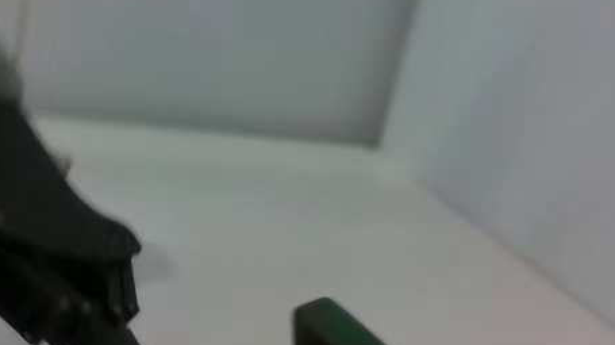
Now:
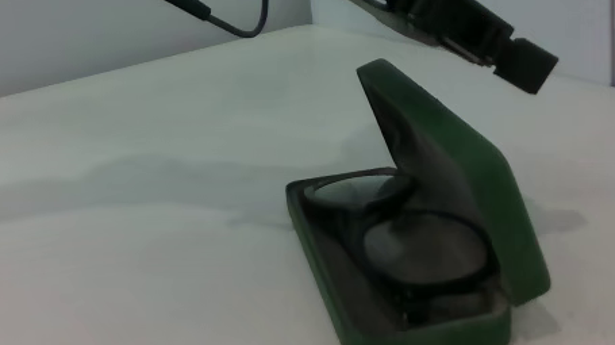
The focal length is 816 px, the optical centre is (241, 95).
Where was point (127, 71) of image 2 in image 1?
[160, 144]
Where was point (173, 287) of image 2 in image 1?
out of view
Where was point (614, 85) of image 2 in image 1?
out of view
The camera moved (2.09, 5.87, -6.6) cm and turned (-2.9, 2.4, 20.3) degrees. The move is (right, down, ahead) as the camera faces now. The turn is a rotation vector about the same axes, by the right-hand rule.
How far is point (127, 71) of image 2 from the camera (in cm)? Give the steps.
Match in image 1: (160, 144)
Lens distortion: small
Without the rotation = (160, 144) rotated by (2.9, -2.4, -20.3) degrees = (141, 135)
Parallax in y = 135 - 71 = 64 px
Pixels from centre = 135 - 95 = 40 px
Depth = (focal length · move down - pixels from centre · move ahead) / parallax = (816 · 5.87 - 40 · (-6.6)) / 64 = (4789.92 - (-264)) / 64 = 5053.92 / 64 = 79.0 cm
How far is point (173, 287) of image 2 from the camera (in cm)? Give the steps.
Match in image 1: out of view, so can't triangulate
Estimated depth ≈ 39.7 cm
